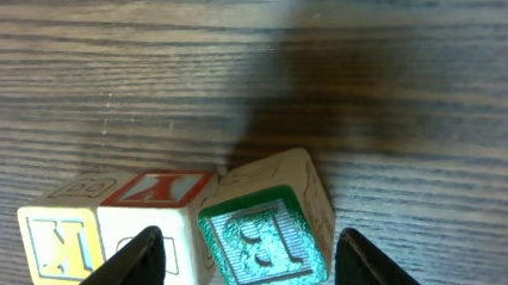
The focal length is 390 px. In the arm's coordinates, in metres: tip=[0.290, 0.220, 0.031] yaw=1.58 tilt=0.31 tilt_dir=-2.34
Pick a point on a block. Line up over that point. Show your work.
Block: pixel (266, 216)
Where the gripper would land: (254, 231)
Offset right in the image ≈ 0.003 m
Offset up in the image ≈ 0.005 m
Image right, in the arm's axes = (cos(yaw), sin(yaw)) = (cos(1.58), sin(1.58)) = (-0.009, 1.000)
Image up, in the arm's axes = (-sin(yaw), cos(yaw)) = (-1.000, -0.009)
Move = offset right × image right + offset up × image up = 0.003 × (-0.009, 1.000) + 0.005 × (-1.000, -0.009) = (-0.005, 0.003) m
Target = tip + move = (0.290, 0.220) + (-0.005, 0.003) = (0.285, 0.223) m
Distance to move = √((-0.005)² + 0.003²) = 0.006 m
Already lined up (within 0.02 m)? 0.006 < 0.02, so yes
